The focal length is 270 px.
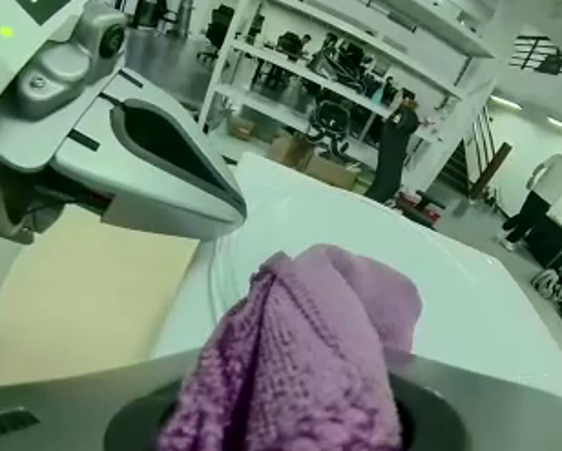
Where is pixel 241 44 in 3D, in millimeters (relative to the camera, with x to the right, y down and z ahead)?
(-299, -1320, 1770)

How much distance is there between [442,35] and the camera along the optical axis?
1856 millimetres

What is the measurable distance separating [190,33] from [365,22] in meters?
5.021

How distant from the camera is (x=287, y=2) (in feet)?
5.200

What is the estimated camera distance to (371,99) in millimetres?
2294

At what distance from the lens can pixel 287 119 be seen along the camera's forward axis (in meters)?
2.026

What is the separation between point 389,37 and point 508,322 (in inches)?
332.57

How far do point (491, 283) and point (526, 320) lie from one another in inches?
2.82

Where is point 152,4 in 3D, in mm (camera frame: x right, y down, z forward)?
(-3172, -5241, 5128)

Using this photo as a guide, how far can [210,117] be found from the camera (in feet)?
7.685

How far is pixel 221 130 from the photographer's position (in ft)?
8.115

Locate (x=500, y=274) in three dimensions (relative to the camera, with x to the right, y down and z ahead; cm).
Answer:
(34.1, 8.3, 35.9)

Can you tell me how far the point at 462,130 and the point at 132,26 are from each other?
690.3 centimetres

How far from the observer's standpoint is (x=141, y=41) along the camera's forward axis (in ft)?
14.312

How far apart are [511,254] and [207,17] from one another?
31.222ft

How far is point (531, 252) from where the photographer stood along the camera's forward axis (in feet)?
12.384

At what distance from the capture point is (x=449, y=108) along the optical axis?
215.5cm
